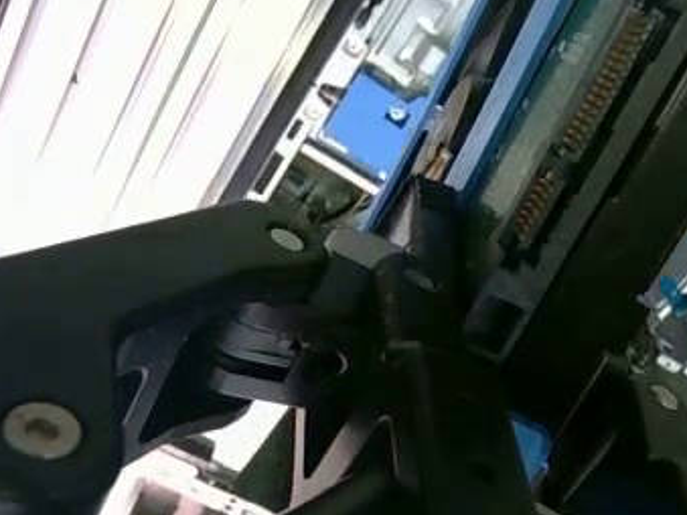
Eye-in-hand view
Prompt: From the camera, how far is the disk at (613,65)?
Response: 11 cm

Prompt: What's the depth of point (355,434) in this frame?
Response: 10 cm

Prompt: What's the distance to point (677,461) from the camera position?
Response: 10 cm

Prompt: How far back from the lens is point (252,163)?
Response: 43 cm

Prompt: Guess how far point (323,392) is from the lens.
Response: 11 cm

Prompt: How far is it from the disk at (613,65) over to point (252,163)?
Response: 33 cm

Prompt: How far back from the lens is point (264,76)?
Response: 59 cm

